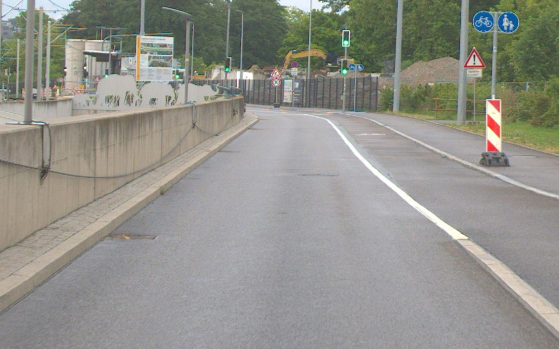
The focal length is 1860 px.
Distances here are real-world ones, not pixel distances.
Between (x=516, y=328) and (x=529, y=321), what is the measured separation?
0.94 ft

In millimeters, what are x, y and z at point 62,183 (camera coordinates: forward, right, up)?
(18040, -2090, -90)

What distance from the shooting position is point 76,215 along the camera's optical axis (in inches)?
751

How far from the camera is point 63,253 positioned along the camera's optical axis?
1544 centimetres

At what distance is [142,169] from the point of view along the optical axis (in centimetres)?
2614

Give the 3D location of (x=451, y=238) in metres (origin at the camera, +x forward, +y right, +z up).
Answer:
(18.67, 1.72, -0.64)

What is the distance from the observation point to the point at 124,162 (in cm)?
2363

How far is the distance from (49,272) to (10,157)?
1.36 m

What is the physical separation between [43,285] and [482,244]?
18.3ft

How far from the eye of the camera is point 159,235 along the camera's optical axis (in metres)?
18.9

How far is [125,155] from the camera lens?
23.6 metres

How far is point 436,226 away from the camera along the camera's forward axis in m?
20.1

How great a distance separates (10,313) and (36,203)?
437cm

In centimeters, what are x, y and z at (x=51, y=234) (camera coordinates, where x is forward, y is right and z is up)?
(1704, -208, -55)

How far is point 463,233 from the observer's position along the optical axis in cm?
1935

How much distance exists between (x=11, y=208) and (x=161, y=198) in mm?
8589

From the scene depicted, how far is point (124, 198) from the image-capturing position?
22.4 m

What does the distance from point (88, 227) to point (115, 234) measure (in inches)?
11.1
